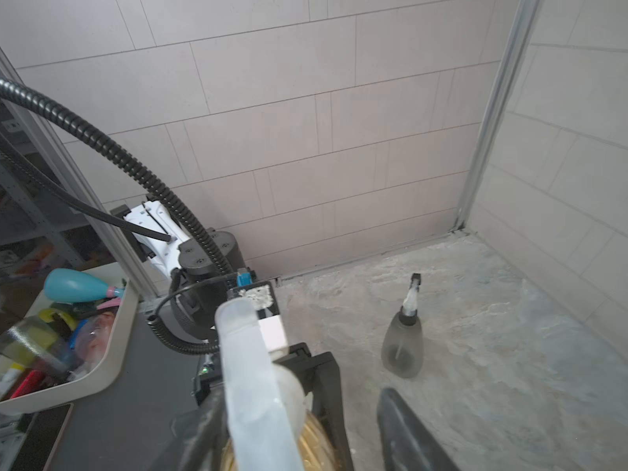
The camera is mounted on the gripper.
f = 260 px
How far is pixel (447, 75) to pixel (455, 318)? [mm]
The vector from pixel (447, 75) to pixel (455, 318) has a length of 543mm.
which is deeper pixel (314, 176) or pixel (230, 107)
Of pixel (314, 176) and pixel (230, 107), the one sitting further away is pixel (314, 176).
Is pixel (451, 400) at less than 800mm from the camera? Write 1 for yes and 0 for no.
1
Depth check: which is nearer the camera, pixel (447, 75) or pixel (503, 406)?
Pixel (447, 75) and pixel (503, 406) differ in depth, and the closer of them is pixel (503, 406).
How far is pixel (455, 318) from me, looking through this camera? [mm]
Pixel (455, 318) appears at a camera distance of 642mm.
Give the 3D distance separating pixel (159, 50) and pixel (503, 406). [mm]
Measured in 3D, the distance from pixel (159, 50) to pixel (503, 406) is 893mm.
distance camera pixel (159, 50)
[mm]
The distance from the camera to pixel (159, 50) is 497mm.
